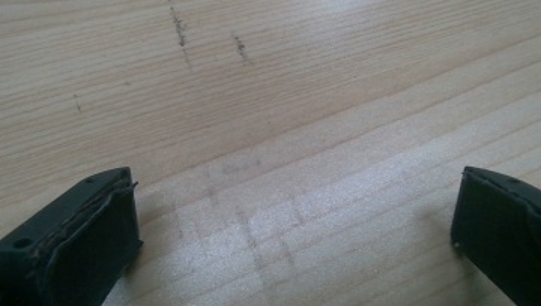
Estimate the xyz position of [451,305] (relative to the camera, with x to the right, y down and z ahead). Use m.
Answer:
(0.050, 0.042, 0.089)

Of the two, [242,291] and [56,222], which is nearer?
[56,222]

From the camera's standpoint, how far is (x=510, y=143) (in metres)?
0.112

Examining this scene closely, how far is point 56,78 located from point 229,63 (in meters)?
0.066

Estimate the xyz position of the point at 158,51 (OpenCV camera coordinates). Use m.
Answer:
(-0.044, -0.040, 0.127)

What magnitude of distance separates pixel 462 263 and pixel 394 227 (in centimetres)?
2.1

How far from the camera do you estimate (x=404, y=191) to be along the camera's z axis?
10.4 cm

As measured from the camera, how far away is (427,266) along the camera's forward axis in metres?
0.094

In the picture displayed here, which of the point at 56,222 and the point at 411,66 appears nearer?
the point at 56,222

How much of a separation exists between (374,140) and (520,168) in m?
0.047

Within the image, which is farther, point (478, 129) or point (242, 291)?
point (478, 129)

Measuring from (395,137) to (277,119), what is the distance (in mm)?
41

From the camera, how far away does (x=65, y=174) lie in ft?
0.341

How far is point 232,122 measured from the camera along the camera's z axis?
4.47 inches

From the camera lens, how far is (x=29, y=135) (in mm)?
110

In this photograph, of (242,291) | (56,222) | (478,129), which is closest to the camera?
(56,222)

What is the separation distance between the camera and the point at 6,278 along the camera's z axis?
5.2 cm

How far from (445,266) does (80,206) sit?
96 millimetres

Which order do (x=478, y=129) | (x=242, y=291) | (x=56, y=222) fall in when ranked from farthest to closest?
(x=478, y=129) > (x=242, y=291) > (x=56, y=222)

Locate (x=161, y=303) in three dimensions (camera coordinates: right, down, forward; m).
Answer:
(-0.030, 0.042, 0.088)

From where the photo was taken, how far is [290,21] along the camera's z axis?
0.442ft

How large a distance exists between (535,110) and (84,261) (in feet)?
0.480

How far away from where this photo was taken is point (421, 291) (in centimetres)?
9.1
